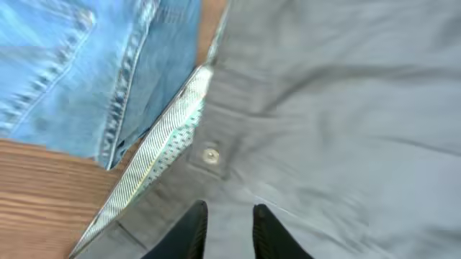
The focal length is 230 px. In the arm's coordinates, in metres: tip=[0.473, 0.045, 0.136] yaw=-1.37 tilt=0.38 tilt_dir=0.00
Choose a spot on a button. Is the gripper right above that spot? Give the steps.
Button: pixel (210, 154)
Going straight down, the gripper lands at: (219, 150)
Gap right in the picture ≈ -0.009 m
Gap up in the picture ≈ -0.004 m
Picture right, in the arm's axes = (cos(yaw), sin(yaw)) = (cos(-1.37), sin(-1.37)) = (0.199, -0.980)
Picture up, in the arm's axes = (-sin(yaw), cos(yaw)) = (0.980, 0.199)
Move = gap right · picture right + gap up · picture up = -0.009 · (0.199, -0.980) + (-0.004) · (0.980, 0.199) = (-0.006, 0.008) m
Goal = tip + move = (0.473, 0.045) + (-0.006, 0.008) = (0.467, 0.053) m
Length of the move = √((-0.006)² + 0.008²) = 0.010 m
Lined up (within 0.02 m)? 0.010 < 0.02, so yes
